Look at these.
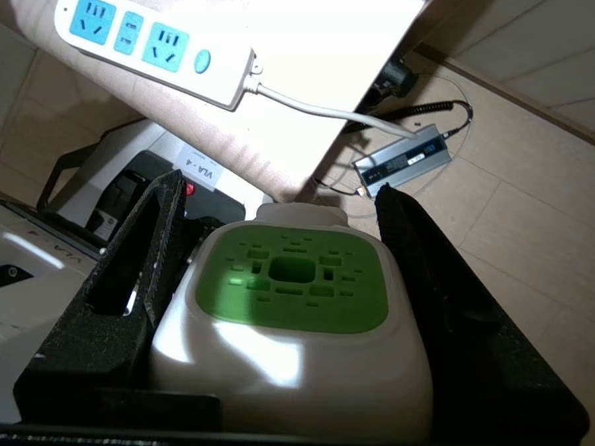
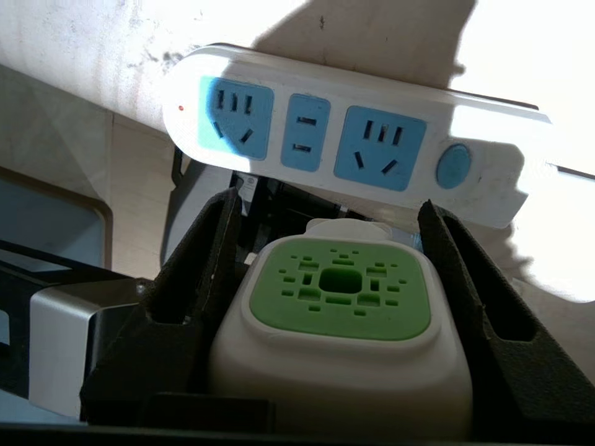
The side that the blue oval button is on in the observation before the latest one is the left.
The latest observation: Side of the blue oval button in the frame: right.
